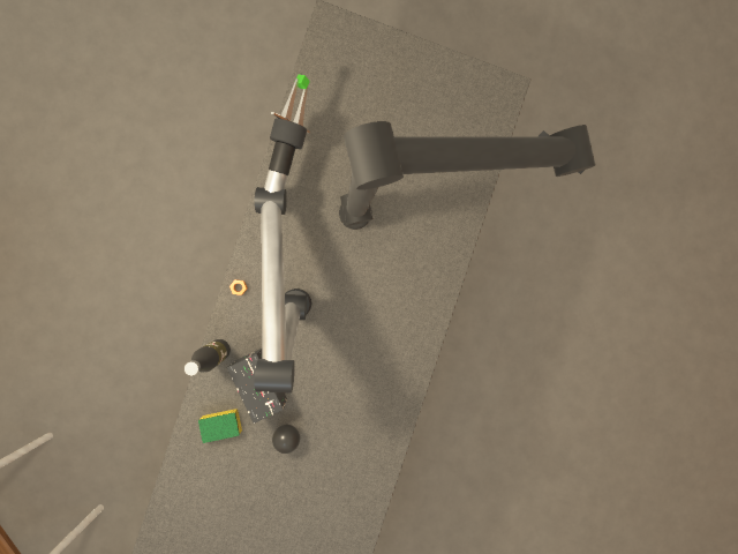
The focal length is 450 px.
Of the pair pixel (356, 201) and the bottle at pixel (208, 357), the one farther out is the bottle at pixel (208, 357).
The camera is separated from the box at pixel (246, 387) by 3.7 ft.
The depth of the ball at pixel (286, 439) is 3.8 ft.
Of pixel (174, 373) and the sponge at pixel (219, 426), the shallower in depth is the sponge at pixel (219, 426).
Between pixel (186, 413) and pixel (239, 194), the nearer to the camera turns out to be pixel (186, 413).
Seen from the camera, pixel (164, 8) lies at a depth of 6.3 ft.
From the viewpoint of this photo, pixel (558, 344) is 6.7 ft away.
